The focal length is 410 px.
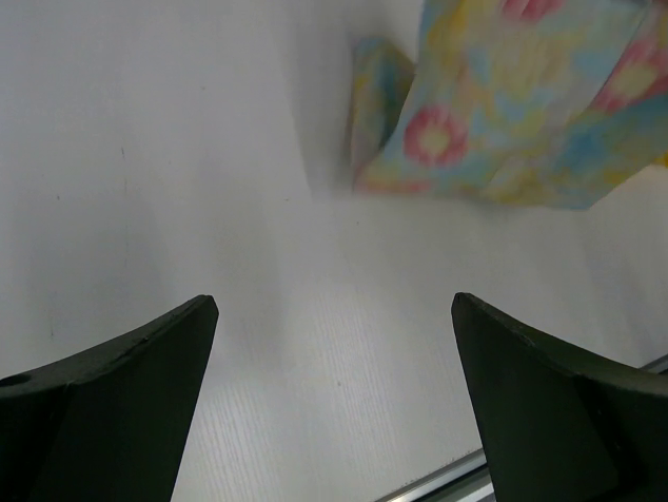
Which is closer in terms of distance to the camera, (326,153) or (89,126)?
(89,126)

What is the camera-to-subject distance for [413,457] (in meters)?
0.36

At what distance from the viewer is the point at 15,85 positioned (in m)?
0.30

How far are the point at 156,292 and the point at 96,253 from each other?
4.9 cm

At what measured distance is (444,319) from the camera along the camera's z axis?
0.39 m

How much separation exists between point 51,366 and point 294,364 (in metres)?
0.26

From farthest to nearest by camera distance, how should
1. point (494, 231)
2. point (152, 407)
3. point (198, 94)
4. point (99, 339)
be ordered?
1. point (494, 231)
2. point (198, 94)
3. point (99, 339)
4. point (152, 407)

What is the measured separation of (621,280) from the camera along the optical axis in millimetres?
504

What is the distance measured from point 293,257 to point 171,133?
0.14 m

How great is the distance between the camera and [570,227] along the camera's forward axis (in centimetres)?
48.4

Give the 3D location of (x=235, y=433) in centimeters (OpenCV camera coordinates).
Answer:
(-7.4, 13.7, 31.1)

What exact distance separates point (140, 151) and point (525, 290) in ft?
1.27

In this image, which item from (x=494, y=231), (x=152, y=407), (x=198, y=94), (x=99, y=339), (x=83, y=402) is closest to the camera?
(x=83, y=402)

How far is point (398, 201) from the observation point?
1.298ft

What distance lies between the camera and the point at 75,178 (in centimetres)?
29.6

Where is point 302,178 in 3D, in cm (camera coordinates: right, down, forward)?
(-2.7, -6.3, 36.1)

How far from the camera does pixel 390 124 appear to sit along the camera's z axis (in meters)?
0.41

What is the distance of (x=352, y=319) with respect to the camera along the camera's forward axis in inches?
14.07

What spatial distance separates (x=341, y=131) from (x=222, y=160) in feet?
0.38

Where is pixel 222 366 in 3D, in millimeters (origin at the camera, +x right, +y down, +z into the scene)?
(-84, 87, 313)

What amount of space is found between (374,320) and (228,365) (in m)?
0.13

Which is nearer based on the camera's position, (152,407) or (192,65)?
(152,407)

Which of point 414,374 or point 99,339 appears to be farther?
point 414,374
